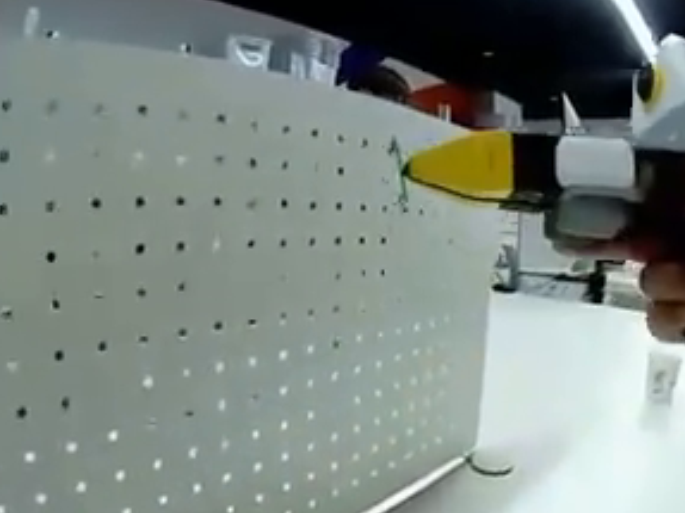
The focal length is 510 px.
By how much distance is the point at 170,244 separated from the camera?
0.908ft

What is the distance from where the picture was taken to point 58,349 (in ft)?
0.755

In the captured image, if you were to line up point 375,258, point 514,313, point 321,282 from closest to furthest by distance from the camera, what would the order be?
1. point 321,282
2. point 375,258
3. point 514,313

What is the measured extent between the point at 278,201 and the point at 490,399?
578 mm

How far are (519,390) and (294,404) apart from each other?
0.582 meters

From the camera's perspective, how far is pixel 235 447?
1.032 feet

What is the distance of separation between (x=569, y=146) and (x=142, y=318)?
231mm

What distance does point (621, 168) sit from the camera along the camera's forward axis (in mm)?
178

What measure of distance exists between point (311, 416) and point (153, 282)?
0.165 metres

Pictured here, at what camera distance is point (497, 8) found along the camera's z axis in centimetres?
345.9

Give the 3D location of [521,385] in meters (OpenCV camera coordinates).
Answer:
(0.317, 0.220, 0.832)

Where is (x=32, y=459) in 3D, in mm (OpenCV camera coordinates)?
(-167, 100, 215)

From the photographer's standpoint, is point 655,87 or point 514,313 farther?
point 514,313

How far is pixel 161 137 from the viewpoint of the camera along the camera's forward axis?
10.56 inches

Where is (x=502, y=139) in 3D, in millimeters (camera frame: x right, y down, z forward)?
(66, -51, 203)

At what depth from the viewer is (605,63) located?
4206 mm

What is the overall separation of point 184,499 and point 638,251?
11.90 inches

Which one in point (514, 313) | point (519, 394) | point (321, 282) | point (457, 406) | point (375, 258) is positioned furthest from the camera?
point (514, 313)

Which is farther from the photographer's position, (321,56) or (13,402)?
(321,56)

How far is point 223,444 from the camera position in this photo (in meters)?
0.309

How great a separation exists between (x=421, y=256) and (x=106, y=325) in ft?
0.933

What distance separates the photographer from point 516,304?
1.808 metres

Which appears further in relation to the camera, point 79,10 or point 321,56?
point 321,56
